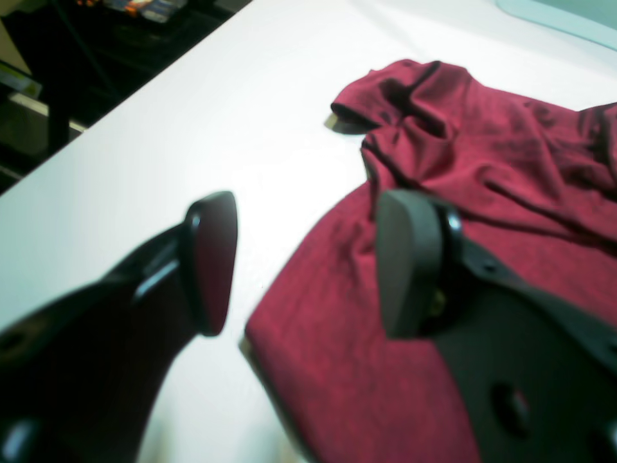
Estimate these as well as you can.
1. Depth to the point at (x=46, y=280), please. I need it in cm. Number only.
21
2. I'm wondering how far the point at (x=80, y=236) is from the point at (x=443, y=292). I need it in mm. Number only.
234
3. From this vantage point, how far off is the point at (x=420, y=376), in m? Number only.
0.19
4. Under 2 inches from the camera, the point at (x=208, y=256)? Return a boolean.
False
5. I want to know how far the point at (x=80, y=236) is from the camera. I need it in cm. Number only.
23
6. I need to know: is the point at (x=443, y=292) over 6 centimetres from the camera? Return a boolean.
True
